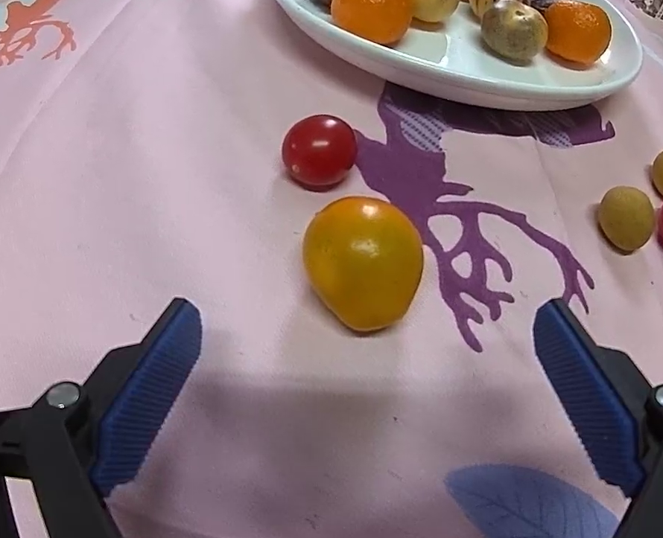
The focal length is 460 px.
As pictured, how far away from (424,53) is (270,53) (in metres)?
0.09

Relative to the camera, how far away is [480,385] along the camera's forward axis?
0.473 feet

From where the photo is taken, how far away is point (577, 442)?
0.13 m

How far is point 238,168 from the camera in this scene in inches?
7.21

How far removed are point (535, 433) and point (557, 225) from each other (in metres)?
0.09

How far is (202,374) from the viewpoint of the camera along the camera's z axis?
14.0 cm

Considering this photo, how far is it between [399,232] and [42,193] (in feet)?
0.48

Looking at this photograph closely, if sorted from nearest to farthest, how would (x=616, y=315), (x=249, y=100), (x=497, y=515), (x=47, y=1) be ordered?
1. (x=497, y=515)
2. (x=616, y=315)
3. (x=249, y=100)
4. (x=47, y=1)

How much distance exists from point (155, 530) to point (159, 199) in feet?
0.40

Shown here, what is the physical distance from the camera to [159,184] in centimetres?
17.5

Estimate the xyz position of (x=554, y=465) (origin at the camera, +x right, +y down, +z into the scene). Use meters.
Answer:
(0.070, 0.068, 0.128)

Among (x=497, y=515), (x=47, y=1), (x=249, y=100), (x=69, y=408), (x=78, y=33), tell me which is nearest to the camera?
(x=69, y=408)

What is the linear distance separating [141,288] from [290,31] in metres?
0.17

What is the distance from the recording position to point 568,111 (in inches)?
8.85

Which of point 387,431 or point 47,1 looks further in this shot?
point 47,1

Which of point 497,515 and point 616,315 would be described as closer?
point 497,515

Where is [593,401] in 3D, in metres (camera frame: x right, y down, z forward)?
(0.052, 0.030, 0.081)

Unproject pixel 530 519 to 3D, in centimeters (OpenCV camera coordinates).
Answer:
(5.9, 8.3, 11.9)

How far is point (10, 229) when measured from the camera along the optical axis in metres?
0.15

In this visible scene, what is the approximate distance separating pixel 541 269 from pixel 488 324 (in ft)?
0.11

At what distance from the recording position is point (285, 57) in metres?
0.23

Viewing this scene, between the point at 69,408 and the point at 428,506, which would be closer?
the point at 69,408

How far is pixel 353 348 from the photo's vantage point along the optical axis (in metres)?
0.15
